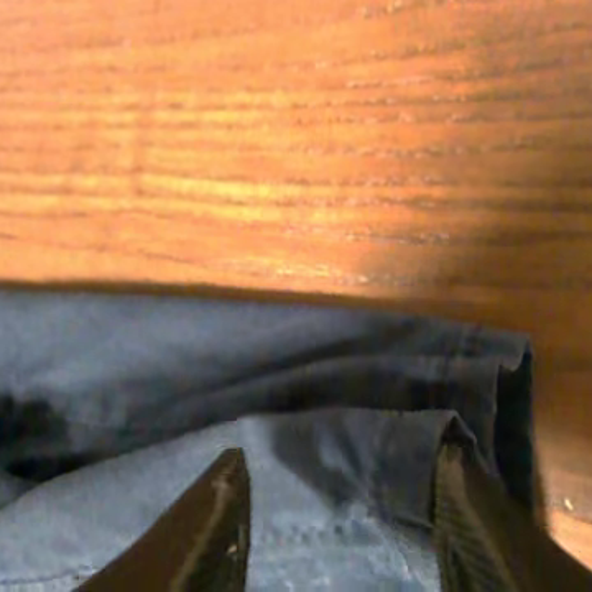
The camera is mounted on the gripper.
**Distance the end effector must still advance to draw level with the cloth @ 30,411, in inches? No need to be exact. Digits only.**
2

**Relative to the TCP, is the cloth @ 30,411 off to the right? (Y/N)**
N

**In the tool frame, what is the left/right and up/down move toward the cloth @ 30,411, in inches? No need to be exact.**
4 left, 1 down

